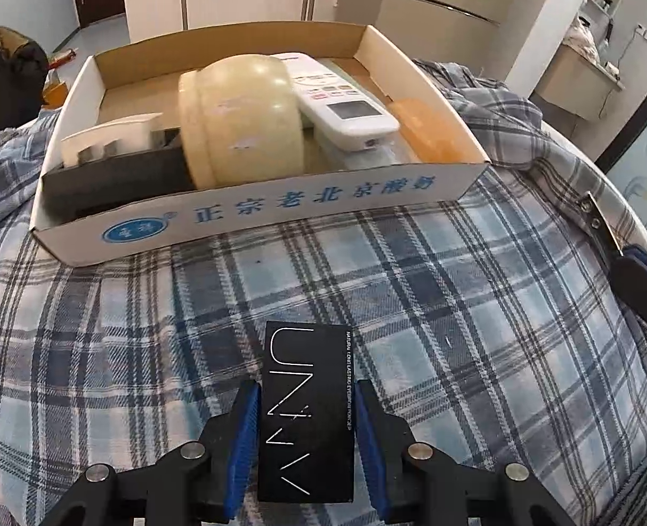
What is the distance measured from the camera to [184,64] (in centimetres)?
21.7

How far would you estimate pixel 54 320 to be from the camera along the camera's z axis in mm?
117

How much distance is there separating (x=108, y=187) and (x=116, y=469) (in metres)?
0.117

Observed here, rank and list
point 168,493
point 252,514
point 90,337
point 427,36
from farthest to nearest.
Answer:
1. point 427,36
2. point 90,337
3. point 252,514
4. point 168,493

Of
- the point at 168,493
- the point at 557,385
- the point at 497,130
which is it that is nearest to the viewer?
the point at 168,493

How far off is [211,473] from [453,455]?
105mm

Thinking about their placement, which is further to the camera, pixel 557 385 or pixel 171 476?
pixel 557 385

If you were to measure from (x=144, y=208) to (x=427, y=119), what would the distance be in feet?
0.518

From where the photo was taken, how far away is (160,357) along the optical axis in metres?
0.120

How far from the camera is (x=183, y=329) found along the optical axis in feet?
0.422

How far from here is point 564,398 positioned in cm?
14.0

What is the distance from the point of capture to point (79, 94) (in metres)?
0.153

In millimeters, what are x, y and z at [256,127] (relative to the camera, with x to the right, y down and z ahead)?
(-25, -53, 117)

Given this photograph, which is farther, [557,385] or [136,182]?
[557,385]

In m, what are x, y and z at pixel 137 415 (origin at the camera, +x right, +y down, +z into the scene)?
(-0.075, 0.059, 0.105)

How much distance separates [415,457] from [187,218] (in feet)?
0.410

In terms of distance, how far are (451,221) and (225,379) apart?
0.154 m

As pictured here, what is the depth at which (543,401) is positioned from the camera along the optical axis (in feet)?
0.450

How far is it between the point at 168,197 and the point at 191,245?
39 millimetres

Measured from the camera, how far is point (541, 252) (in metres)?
0.195

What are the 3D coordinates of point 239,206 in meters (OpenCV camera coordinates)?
(-0.036, -0.025, 0.138)

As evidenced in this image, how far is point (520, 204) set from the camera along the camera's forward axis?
214 mm

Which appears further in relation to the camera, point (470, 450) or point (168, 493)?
point (470, 450)
